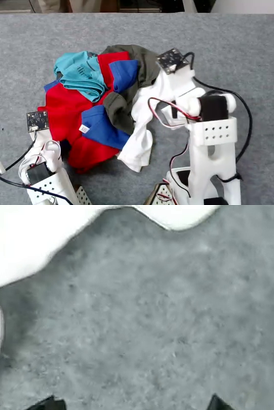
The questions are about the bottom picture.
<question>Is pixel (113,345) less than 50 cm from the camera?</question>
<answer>Yes</answer>
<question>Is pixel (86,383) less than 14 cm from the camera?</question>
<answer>No</answer>
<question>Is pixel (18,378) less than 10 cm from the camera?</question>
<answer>No</answer>
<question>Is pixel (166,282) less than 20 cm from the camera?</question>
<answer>No</answer>
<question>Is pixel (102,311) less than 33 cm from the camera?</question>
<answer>Yes</answer>
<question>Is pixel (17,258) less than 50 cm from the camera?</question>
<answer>Yes</answer>
